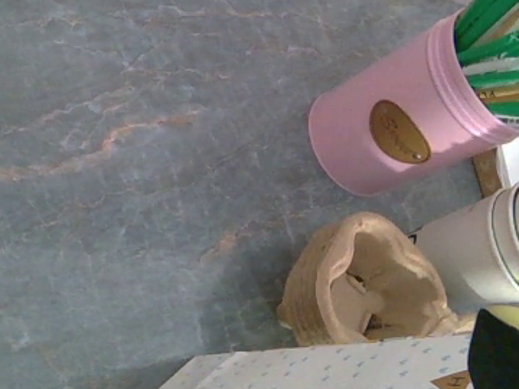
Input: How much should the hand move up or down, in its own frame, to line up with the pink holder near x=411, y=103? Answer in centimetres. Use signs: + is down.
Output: 9.3
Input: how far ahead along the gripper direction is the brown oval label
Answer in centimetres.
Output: 32.1
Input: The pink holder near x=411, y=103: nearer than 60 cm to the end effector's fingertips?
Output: yes
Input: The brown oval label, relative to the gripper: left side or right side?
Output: right
